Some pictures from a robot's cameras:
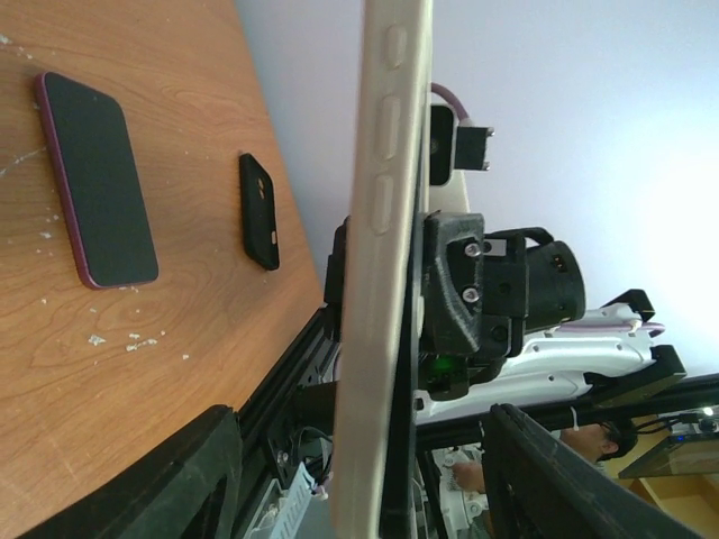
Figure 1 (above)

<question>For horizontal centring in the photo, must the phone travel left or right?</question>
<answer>right</answer>
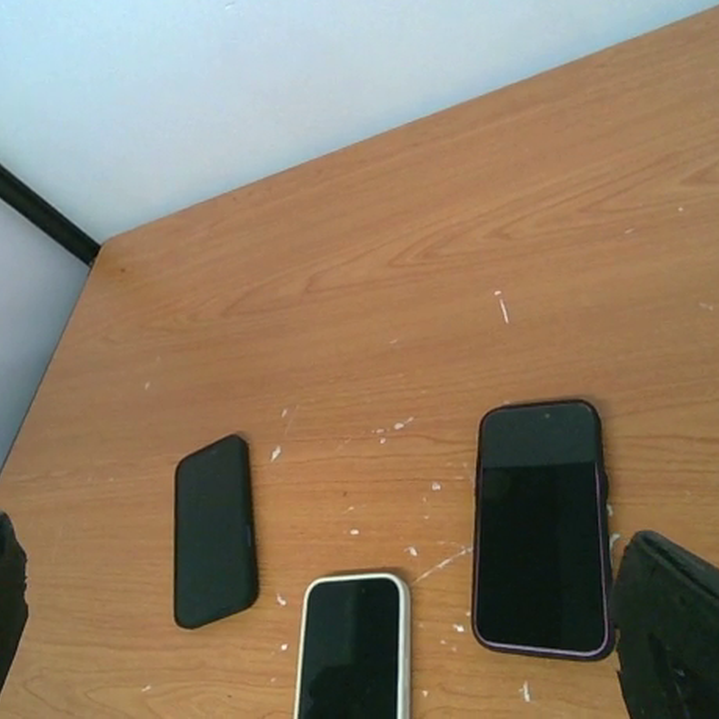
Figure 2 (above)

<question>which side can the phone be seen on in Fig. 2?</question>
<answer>right</answer>
